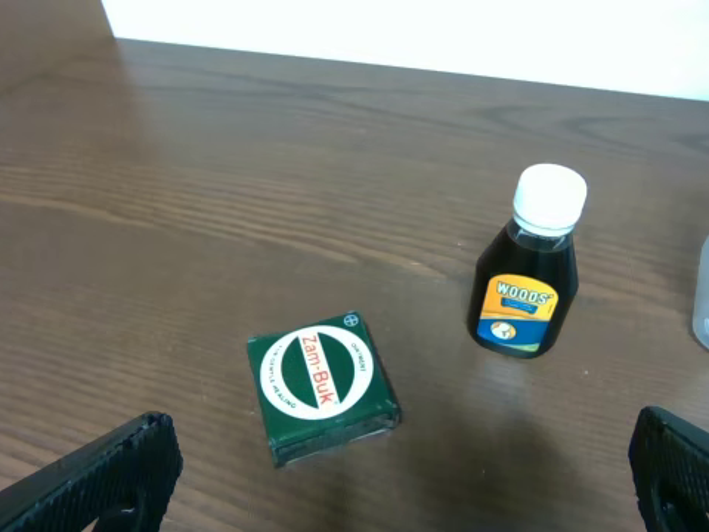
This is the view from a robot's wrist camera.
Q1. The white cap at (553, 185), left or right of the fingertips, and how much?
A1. right by 7.2 cm

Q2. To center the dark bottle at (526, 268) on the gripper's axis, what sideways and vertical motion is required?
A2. right by 6.6 cm; down by 3.2 cm

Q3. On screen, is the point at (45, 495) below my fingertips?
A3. yes

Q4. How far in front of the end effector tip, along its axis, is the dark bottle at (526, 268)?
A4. roughly 14.1 cm

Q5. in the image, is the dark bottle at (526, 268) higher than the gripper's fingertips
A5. yes

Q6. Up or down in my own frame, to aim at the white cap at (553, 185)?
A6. up

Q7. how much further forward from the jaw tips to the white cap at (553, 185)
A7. roughly 13.9 cm

